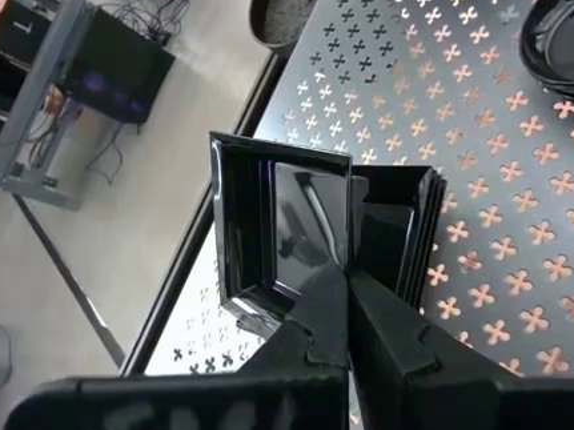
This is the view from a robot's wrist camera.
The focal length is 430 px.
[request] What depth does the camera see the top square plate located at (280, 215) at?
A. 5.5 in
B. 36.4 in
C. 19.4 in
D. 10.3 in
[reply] A
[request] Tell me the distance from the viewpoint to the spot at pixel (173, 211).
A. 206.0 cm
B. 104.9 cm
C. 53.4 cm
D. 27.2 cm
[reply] A
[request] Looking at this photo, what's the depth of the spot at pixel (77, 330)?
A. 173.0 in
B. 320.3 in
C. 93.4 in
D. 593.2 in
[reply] C
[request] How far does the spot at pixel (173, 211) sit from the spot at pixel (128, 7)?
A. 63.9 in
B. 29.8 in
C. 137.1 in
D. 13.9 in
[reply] A
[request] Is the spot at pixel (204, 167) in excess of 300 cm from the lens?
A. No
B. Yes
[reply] A
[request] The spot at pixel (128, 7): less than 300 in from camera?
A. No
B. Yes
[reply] B
